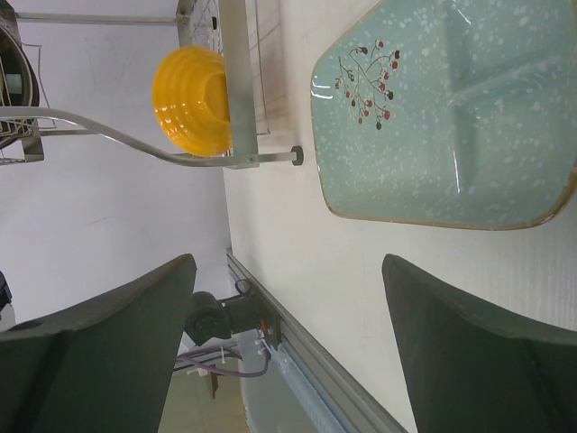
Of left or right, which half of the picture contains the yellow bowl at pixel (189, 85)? Left
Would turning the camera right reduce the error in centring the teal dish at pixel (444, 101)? Yes
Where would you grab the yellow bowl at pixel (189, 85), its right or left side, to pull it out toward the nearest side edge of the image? Left
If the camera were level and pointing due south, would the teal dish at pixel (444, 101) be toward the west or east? West
